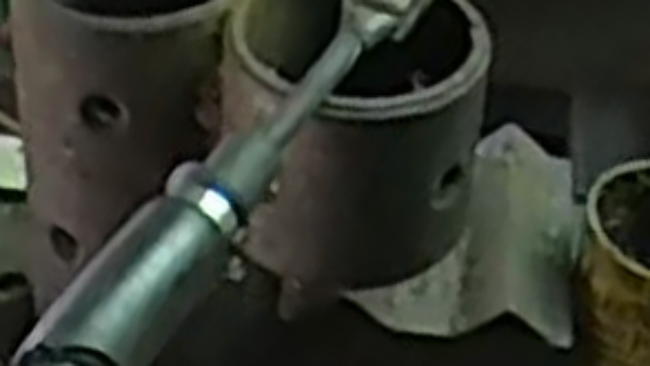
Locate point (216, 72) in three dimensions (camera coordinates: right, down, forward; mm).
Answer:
(-38, -39, 588)

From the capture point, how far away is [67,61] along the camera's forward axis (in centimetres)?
59.3

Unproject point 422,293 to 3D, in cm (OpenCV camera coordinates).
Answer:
(4.1, 4.6, 70.0)

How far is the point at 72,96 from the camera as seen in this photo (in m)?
0.600

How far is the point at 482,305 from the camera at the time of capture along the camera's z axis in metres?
0.682

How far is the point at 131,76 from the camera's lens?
1.934ft

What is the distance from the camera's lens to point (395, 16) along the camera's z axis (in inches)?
22.01

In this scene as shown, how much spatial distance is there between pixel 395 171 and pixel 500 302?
0.134 metres

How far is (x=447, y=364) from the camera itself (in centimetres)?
70.6

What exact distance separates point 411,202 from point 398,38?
0.180 ft

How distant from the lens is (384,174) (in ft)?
1.835

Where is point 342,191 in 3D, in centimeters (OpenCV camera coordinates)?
(0.6, 0.3, 56.5)

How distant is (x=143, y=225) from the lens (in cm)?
47.3

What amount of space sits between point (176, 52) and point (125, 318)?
0.160 metres

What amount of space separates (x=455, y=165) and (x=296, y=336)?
0.151 m

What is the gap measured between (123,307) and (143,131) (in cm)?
15.7

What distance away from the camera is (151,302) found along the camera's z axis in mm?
455
